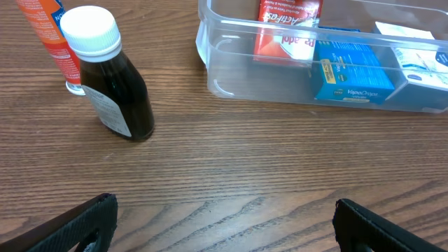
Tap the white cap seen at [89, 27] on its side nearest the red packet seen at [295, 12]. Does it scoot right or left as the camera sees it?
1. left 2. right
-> 1
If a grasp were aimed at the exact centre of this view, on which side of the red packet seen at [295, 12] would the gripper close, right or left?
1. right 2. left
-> 2
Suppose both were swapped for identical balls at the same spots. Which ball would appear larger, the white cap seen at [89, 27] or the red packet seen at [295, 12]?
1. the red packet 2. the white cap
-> 2
